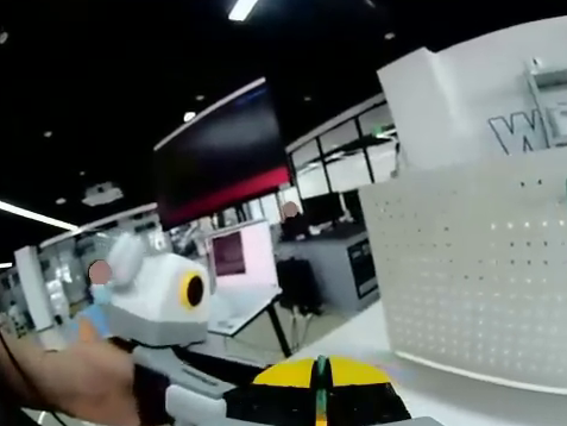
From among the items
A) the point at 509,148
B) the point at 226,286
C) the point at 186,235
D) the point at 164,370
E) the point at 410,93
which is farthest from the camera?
the point at 186,235

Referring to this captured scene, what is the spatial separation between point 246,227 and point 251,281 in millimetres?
187

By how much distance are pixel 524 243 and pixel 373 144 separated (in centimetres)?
387.3

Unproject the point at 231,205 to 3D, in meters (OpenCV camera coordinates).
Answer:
(-0.161, -0.025, 0.764)

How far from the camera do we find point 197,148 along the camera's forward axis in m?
0.79

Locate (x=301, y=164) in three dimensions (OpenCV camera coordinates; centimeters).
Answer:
(37.2, -105.3, 543.5)

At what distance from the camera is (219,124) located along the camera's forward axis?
29.33 inches

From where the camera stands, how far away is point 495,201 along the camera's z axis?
23.9cm

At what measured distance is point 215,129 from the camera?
753 mm

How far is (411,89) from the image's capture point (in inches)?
90.33

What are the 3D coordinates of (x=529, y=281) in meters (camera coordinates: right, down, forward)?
(0.317, 0.081, 0.201)

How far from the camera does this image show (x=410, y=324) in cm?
40.0

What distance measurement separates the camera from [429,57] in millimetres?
2027

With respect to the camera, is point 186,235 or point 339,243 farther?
point 186,235

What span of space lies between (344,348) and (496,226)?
0.46 metres

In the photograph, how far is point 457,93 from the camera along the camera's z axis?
2.03 meters

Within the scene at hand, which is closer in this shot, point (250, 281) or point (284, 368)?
point (284, 368)

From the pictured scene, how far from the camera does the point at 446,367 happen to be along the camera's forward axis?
0.33 meters

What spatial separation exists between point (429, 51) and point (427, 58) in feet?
0.51

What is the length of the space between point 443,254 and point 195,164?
0.76m

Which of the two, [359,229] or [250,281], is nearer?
[250,281]

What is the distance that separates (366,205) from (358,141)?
3895mm

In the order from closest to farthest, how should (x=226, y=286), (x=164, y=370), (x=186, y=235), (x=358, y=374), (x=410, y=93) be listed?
(x=358, y=374)
(x=164, y=370)
(x=226, y=286)
(x=410, y=93)
(x=186, y=235)
